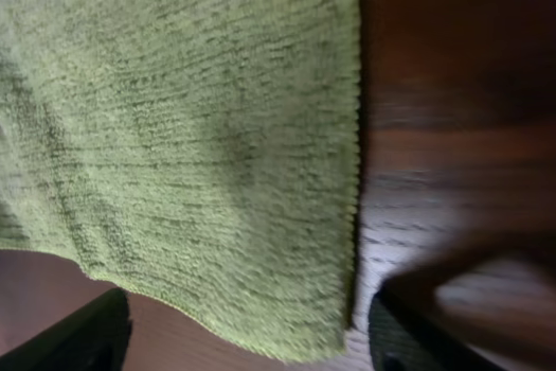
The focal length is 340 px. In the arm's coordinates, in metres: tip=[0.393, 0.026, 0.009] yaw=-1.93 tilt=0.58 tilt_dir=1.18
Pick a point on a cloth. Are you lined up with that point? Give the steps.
Cloth: at (149, 117)
Spot straight below the gripper: (272, 286)
Offset right in the picture ≈ -0.054 m
Offset up in the picture ≈ 0.045 m
Picture right, in the arm's axes = (cos(yaw), sin(yaw)) = (cos(-1.93), sin(-1.93)) = (-0.352, -0.936)
Picture up, in the arm's axes = (-sin(yaw), cos(yaw)) = (0.936, -0.352)
Move = offset right × picture right + offset up × picture up = -0.054 × (-0.352, -0.936) + 0.045 × (0.936, -0.352) = (0.061, 0.035) m
Target = tip + move = (0.393, 0.026) + (0.061, 0.035) = (0.454, 0.061) m
Length of the move = √(0.061² + 0.035²) = 0.070 m
Lined up (within 0.02 m)? 0.070 ≥ 0.02, so no
